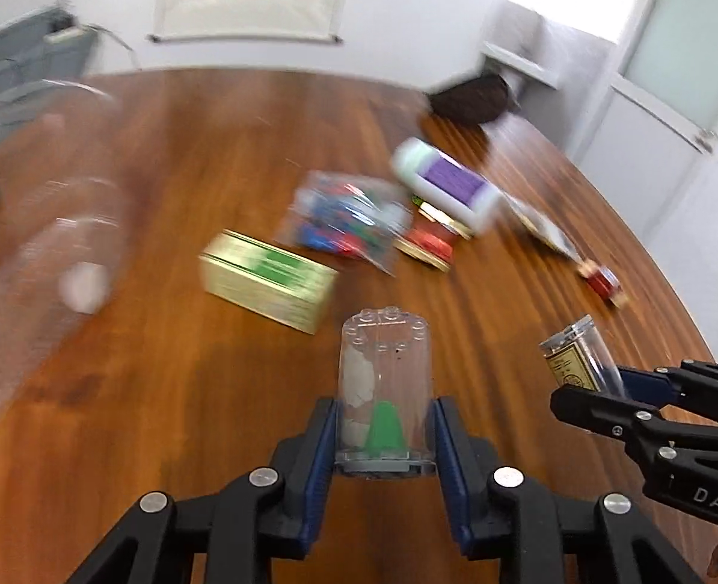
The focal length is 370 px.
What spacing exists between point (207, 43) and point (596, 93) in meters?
1.950

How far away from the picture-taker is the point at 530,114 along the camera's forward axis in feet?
7.016

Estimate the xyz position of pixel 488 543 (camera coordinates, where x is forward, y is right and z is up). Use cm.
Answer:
(5.9, 2.5, -5.1)

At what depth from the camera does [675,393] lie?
13.0 centimetres

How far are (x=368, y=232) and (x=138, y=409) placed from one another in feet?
0.664

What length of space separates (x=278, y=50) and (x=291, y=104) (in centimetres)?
108.2

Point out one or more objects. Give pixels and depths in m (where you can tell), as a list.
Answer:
- green cone (386, 433): 0.099 m
- white purple-labelled bottle (449, 186): 0.307 m
- wooden table (199, 381): 0.185 m
- clear plastic container (2, 303)
- red packet (432, 244): 0.284 m
- green box (265, 282): 0.204 m

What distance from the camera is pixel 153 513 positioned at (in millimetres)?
59

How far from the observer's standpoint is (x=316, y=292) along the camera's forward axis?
8.13 inches

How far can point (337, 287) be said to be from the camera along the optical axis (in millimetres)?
251

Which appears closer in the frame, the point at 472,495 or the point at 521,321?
the point at 472,495

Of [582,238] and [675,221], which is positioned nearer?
[582,238]

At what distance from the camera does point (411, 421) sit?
0.102 metres

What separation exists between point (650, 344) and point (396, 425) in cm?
33.7

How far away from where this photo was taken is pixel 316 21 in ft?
3.864

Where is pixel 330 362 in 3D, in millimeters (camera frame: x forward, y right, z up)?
(211, -17, -40)

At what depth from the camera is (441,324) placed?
0.247 meters

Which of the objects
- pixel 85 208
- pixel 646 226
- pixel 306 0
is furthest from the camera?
pixel 646 226
